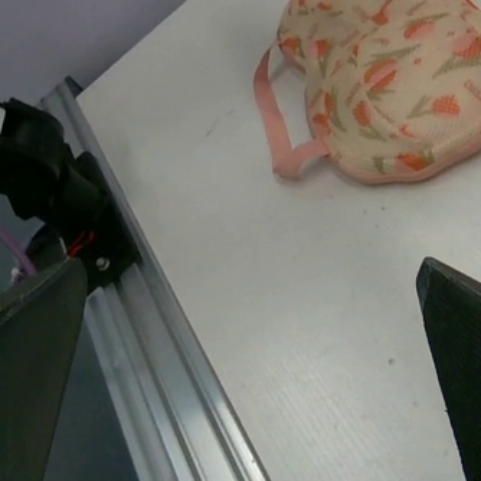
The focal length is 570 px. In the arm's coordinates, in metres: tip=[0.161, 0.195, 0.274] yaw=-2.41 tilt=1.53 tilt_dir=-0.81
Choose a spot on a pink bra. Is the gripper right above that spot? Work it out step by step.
Pink bra: pixel (416, 78)
Spot straight below the gripper: (474, 448)
Error right in the image ≈ 0.025 m (as if seen from straight overhead; perspective puts the point's pixel left of the landing spot)
Error up in the image ≈ 0.257 m
Image right, in the arm's axes = (cos(yaw), sin(yaw)) = (cos(-2.41), sin(-2.41)) = (-0.744, -0.668)
Image up, in the arm's axes = (-sin(yaw), cos(yaw)) = (0.668, -0.744)
Move = error right · image right + error up · image up = 0.025 · (-0.744, -0.668) + 0.257 · (0.668, -0.744) = (0.153, -0.208) m
Target = tip + move = (0.161, 0.195) + (0.153, -0.208) = (0.314, -0.013) m
Distance to move = √(0.153² + (-0.208)²) = 0.258 m
Lined up (within 0.02 m)? 0.258 ≥ 0.02, so no
